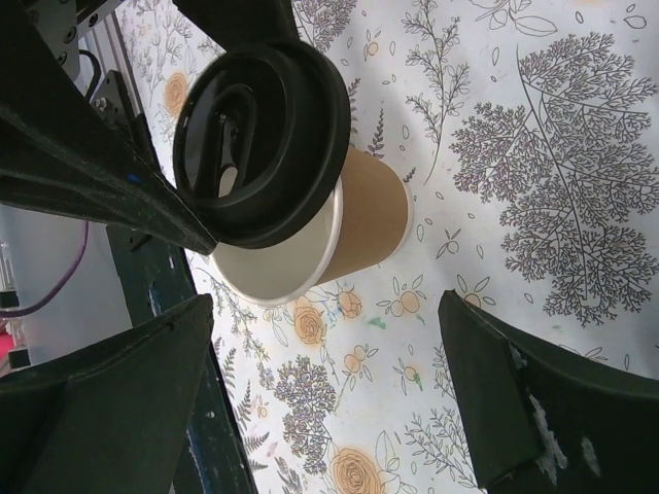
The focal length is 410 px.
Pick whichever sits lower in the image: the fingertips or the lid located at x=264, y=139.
In the image, the fingertips appear lower than the lid located at x=264, y=139.
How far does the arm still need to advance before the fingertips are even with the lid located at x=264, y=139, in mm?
48 mm more.
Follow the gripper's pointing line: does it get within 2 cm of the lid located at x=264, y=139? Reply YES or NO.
NO.
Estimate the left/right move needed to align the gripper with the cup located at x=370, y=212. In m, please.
Just about 0.019 m to the right.
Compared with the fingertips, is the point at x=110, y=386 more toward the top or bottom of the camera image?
The point at x=110, y=386 is closer to the bottom edge than the fingertips.
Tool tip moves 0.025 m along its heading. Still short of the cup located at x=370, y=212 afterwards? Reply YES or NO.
YES.
